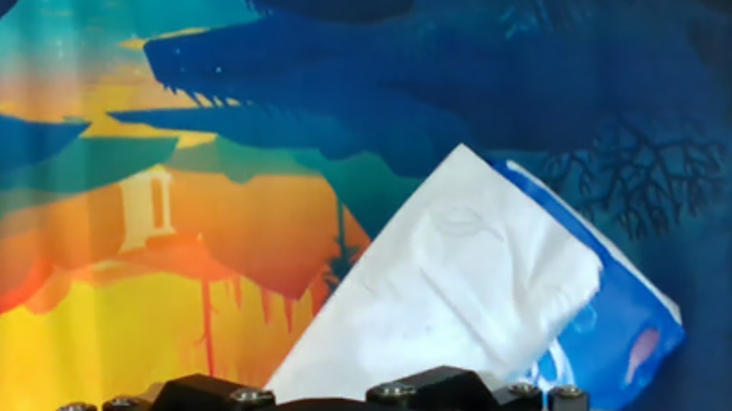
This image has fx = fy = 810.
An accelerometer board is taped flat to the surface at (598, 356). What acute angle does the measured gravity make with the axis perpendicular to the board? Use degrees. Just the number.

13

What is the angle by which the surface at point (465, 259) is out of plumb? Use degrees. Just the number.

78

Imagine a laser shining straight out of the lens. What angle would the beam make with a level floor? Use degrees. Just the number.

82

